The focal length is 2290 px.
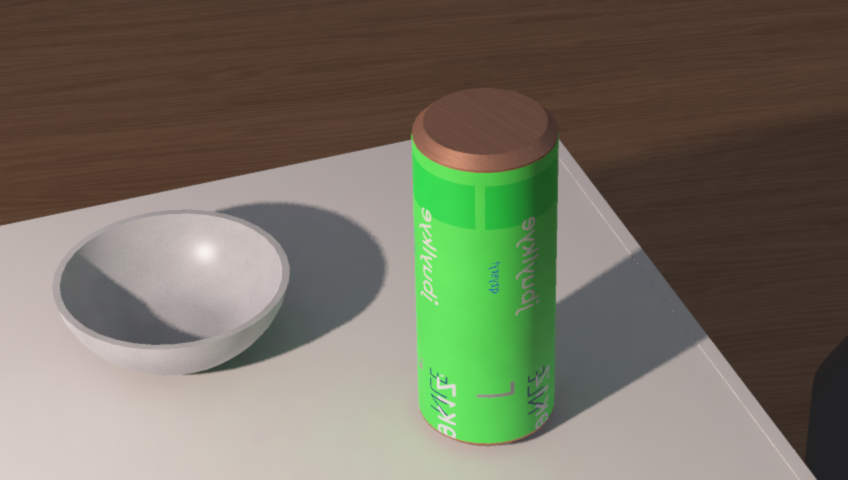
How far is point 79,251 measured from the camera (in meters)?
0.940

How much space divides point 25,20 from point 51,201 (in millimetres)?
261

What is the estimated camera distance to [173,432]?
0.893 meters

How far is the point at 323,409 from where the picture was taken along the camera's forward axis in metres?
0.902

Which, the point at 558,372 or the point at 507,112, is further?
the point at 558,372

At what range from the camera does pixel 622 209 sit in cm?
158.2

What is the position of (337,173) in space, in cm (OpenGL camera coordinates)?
(-3.9, 3.0, -103.9)

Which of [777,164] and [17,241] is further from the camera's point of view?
[777,164]

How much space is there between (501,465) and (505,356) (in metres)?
0.047

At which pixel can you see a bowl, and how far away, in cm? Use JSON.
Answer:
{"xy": [172, 290], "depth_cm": 96.0}

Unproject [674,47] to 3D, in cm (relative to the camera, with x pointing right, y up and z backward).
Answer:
(19.2, 14.8, -176.0)

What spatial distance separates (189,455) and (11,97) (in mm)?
886

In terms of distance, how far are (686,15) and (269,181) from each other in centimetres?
82.7

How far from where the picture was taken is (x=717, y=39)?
1.768m

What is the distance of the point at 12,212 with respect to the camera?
5.228ft

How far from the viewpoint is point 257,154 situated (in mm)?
1648

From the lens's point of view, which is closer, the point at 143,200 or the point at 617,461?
the point at 617,461

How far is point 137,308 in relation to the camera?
0.952m
